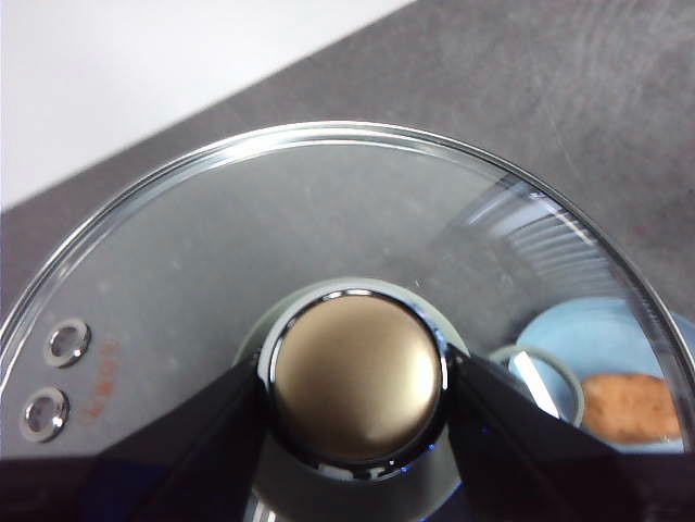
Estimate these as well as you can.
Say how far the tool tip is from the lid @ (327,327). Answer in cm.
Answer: Around 3.0 cm, I'd say.
